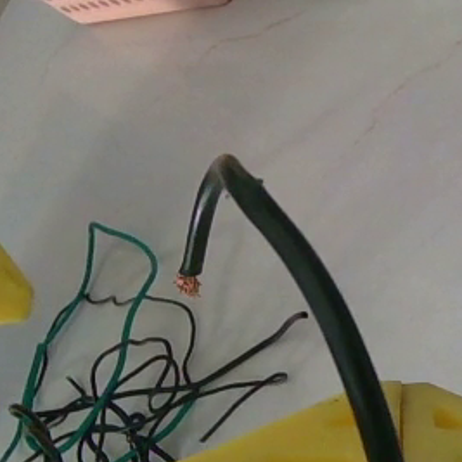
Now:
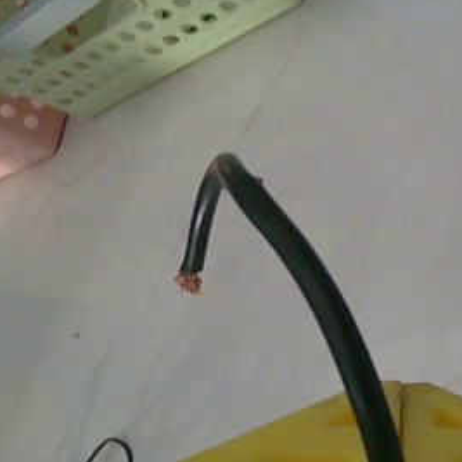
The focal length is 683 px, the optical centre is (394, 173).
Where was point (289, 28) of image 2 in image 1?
out of view
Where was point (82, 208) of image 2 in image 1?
[249, 68]
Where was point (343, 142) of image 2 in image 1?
out of view
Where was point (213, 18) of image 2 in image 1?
out of view
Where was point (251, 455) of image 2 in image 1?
on the gripper
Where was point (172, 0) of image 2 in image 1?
out of view
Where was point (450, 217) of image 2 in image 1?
out of view
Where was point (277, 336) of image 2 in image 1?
out of view
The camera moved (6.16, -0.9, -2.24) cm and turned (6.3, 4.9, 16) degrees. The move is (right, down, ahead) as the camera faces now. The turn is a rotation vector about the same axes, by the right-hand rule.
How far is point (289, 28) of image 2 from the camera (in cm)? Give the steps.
Same point in image 1: out of view, so can't triangulate
Estimated depth ≈ 32.4 cm
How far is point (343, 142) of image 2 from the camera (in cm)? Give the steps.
Same point in image 1: out of view, so can't triangulate
Estimated depth ≈ 27.2 cm
